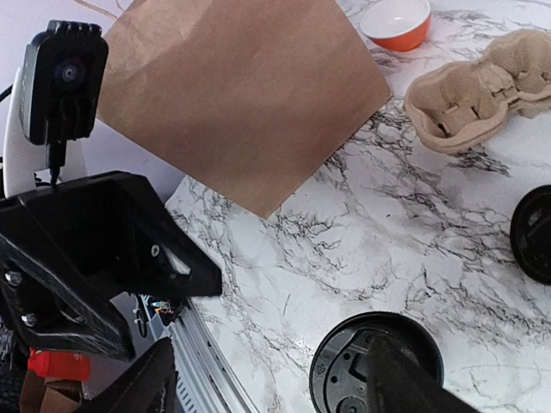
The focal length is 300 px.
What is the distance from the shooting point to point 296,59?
0.29m

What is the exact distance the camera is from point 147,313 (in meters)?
0.54

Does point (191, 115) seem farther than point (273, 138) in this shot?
No

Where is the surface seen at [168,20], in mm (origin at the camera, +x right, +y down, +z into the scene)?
(-90, -165, 221)

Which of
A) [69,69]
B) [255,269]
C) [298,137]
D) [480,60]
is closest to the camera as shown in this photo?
[69,69]

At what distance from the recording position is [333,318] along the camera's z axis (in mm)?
301

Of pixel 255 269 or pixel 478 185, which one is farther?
pixel 255 269

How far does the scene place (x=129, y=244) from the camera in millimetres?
155

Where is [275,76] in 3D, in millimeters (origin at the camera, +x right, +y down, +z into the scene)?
(8, -137, 299)

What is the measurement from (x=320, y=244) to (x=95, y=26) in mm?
317

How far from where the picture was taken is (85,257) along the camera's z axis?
5.54 inches

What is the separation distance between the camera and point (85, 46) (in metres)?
0.10

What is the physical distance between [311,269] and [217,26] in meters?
0.28

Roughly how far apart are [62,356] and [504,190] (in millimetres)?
949

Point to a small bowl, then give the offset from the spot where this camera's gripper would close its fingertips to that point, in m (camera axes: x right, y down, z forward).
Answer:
(397, 21), offset (0.203, -0.340, 0.285)

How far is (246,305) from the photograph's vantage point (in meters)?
0.39

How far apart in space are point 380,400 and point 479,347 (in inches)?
7.73

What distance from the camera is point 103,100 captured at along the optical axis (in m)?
0.24
